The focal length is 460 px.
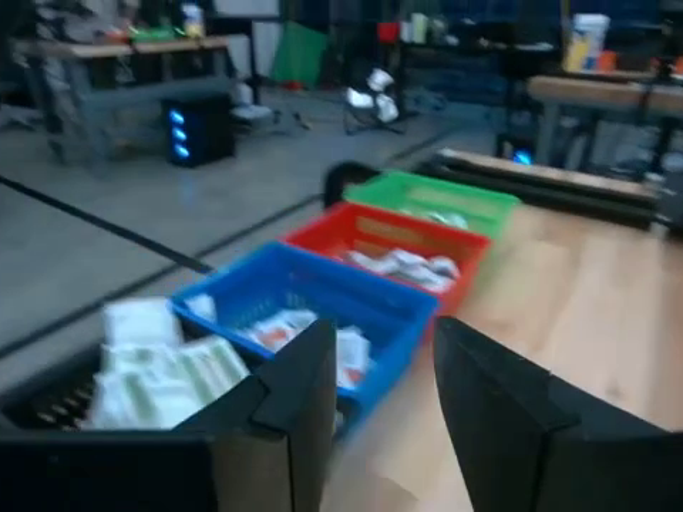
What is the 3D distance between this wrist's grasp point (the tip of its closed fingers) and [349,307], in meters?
0.250

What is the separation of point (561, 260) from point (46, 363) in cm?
171.0

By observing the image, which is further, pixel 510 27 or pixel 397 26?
pixel 397 26

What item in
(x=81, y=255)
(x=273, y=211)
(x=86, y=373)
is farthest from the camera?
(x=273, y=211)

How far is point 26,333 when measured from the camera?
173.1cm

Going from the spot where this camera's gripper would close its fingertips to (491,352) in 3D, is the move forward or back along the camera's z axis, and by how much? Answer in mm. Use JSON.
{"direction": "back", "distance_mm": 25}

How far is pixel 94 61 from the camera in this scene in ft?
10.239

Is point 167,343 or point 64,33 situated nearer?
point 167,343

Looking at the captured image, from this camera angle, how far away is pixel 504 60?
3.683m

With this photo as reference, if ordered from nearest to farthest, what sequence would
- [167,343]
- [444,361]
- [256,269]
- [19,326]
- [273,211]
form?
[444,361] < [167,343] < [256,269] < [19,326] < [273,211]

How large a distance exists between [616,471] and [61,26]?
3.861 m

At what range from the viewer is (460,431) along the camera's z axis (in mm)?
88

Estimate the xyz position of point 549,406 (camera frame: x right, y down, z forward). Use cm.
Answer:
(2.9, 2.1, 6.4)

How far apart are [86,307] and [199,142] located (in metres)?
1.929

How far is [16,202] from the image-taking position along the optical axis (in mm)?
2878

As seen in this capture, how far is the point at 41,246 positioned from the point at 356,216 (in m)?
2.444

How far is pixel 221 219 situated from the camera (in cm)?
266.7

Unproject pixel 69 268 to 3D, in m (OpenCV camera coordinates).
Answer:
(-1.282, 0.057, 2.168)

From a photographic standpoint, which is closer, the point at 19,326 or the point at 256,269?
the point at 256,269

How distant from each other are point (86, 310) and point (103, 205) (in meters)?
1.203

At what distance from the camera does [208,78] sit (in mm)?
3689

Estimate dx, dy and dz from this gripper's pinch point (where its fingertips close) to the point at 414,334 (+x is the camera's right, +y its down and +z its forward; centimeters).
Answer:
(3.5, 2.9, 17.8)

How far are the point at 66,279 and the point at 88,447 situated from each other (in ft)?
7.812

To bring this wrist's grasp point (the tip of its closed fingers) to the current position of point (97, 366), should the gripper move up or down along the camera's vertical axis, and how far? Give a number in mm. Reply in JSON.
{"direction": "down", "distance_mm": 44}

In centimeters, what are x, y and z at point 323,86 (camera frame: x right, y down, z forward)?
(-20.9, -202.5, 550.3)

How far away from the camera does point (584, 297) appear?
1.381ft

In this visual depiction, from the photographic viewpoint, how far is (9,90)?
13.616ft
